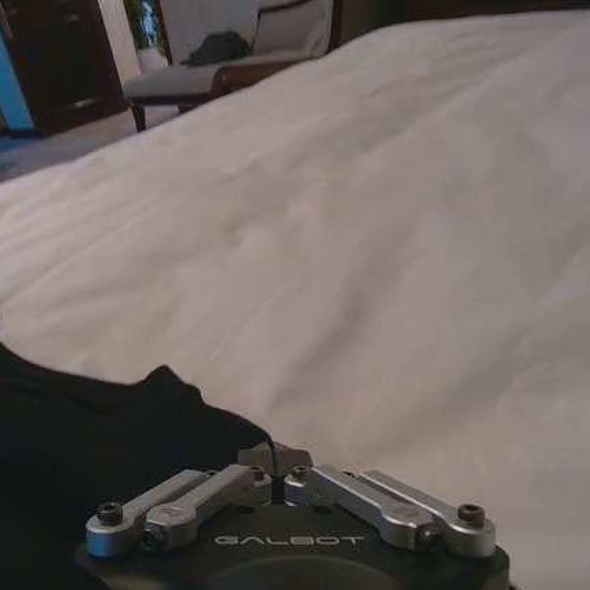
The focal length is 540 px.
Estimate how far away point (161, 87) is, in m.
3.40
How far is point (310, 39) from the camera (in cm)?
284.5
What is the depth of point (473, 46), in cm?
87.3
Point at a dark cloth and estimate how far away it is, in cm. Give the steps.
Position in the image: (221, 47)
Edge pixels: (192, 52), (246, 42)
Span in pixels = sqrt((246 - 192)^2 + (52 - 42)^2) = 55 px
Real span: about 36.1 cm
Depth = focal length * real span / span in pixels = 540 * 36.1 / 55 = 354.4 cm
